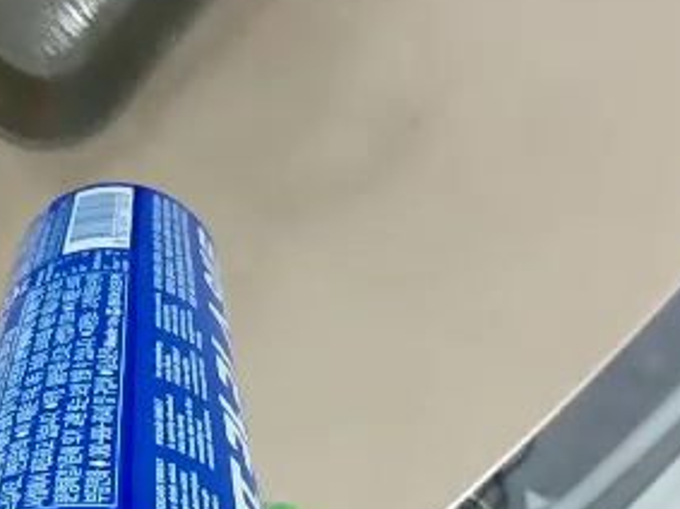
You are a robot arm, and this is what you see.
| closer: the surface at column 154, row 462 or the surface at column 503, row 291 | the surface at column 154, row 462 |
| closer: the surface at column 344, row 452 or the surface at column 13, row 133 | the surface at column 13, row 133 |
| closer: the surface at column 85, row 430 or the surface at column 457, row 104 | the surface at column 85, row 430 |
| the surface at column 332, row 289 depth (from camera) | 54.9 centimeters |
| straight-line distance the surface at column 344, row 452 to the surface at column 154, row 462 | 49.9 centimeters |
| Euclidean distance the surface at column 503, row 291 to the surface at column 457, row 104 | 12.9 centimeters |
